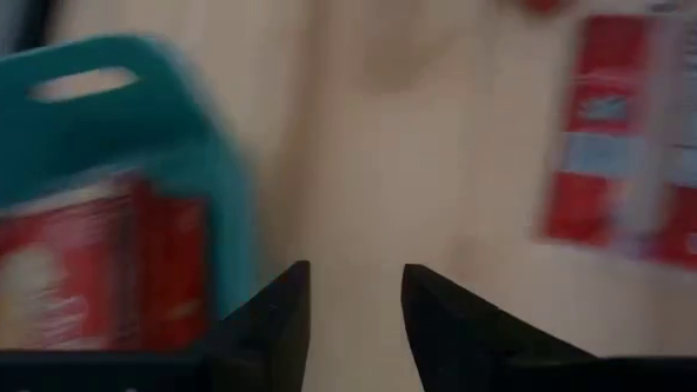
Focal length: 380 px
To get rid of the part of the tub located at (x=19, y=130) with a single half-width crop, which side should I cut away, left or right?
left

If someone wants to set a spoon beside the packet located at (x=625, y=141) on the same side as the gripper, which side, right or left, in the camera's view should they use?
left

